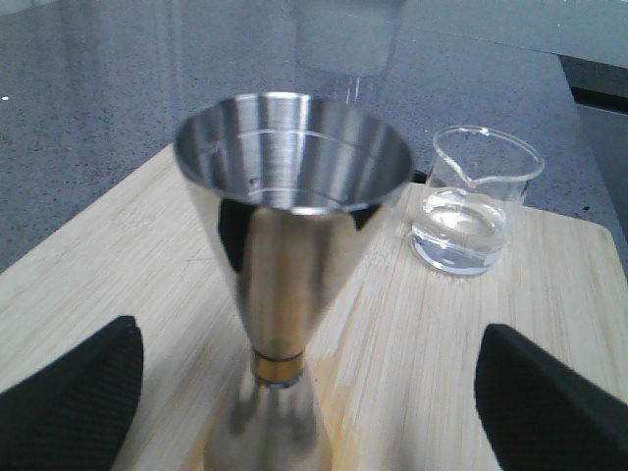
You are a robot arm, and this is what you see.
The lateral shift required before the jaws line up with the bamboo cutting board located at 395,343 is 36 mm to the right.
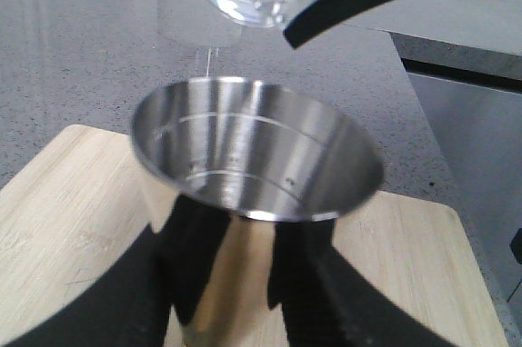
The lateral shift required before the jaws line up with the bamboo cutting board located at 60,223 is 91 mm to the left.
